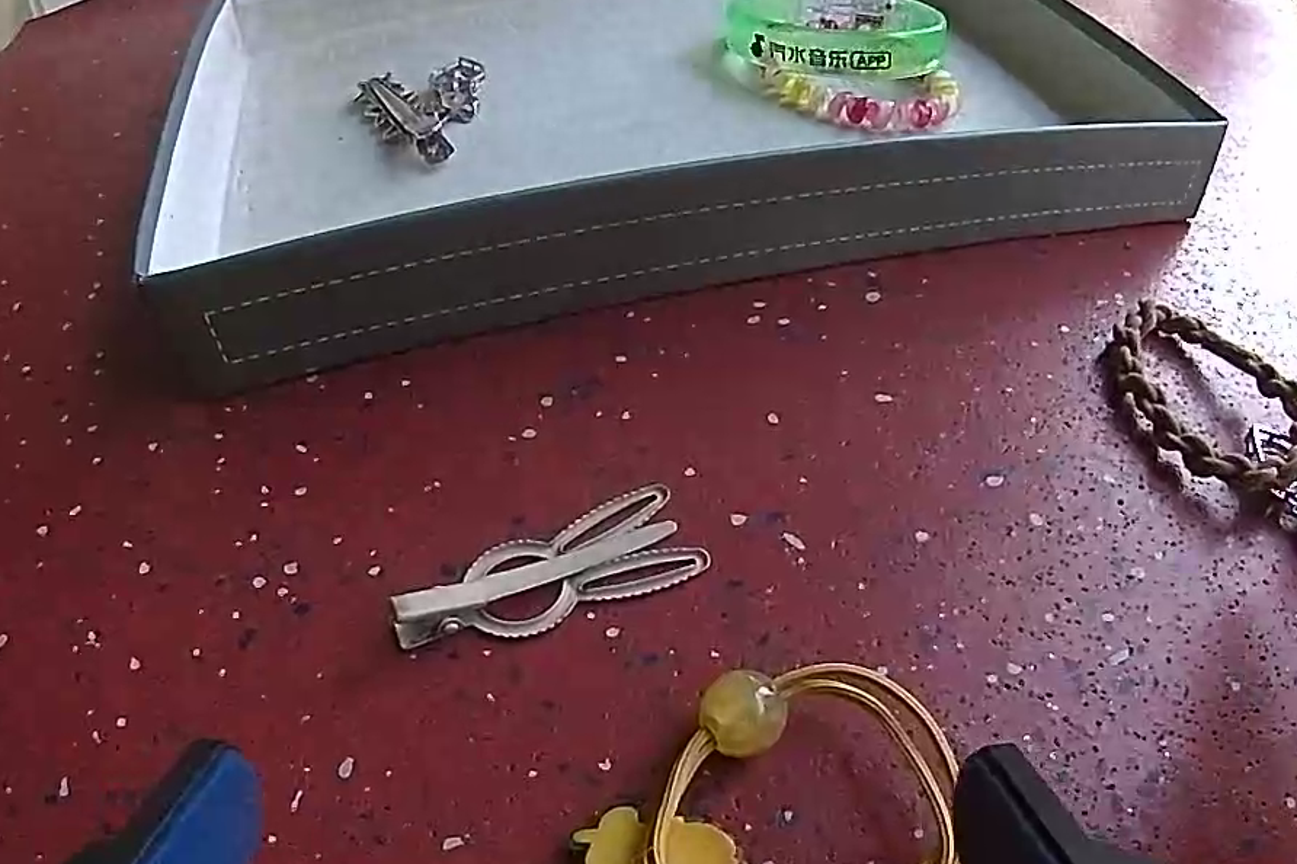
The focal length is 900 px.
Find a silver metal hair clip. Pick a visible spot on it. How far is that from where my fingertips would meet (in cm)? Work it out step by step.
Where the fingertips would meet: at (602, 730), depth ≈ 13.1 cm
Silver metal hair clip: at (596, 556), depth ≈ 16.0 cm
Forward = object depth - fingertip depth = 16.0 - 13.1 = 2.9 cm
Right of the fingertips ≈ -0.1 cm
Down from the fingertips ≈ -2.4 cm
Total distance = √(forward² + right² + down²) = √(2.9² + (-0.1)² + (-2.4)²) = 3.8 cm
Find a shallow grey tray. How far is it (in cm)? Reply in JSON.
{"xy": [540, 208], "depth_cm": 17.4}
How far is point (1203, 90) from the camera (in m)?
0.288
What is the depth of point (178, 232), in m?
0.196
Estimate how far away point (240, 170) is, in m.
0.249
